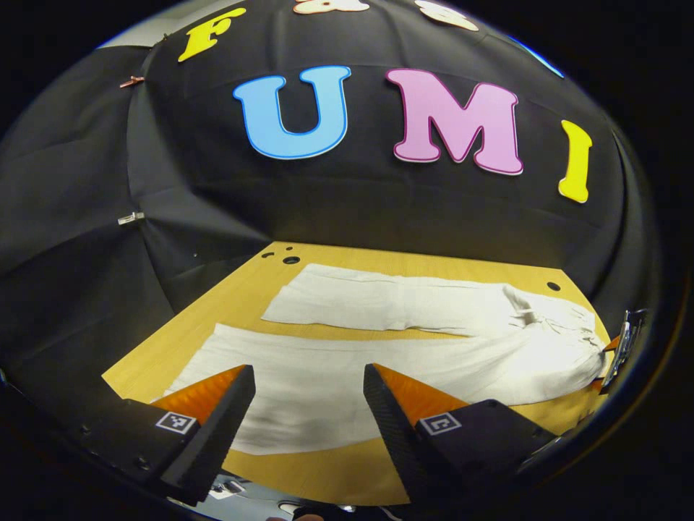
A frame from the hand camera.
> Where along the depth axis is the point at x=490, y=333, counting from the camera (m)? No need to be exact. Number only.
0.38
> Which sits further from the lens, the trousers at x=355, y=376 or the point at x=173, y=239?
point at x=173, y=239
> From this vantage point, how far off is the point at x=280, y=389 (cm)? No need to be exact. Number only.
28
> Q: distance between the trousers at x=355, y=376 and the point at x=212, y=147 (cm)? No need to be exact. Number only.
78
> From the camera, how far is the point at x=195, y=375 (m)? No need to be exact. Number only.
0.28
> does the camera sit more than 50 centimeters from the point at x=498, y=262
Yes.
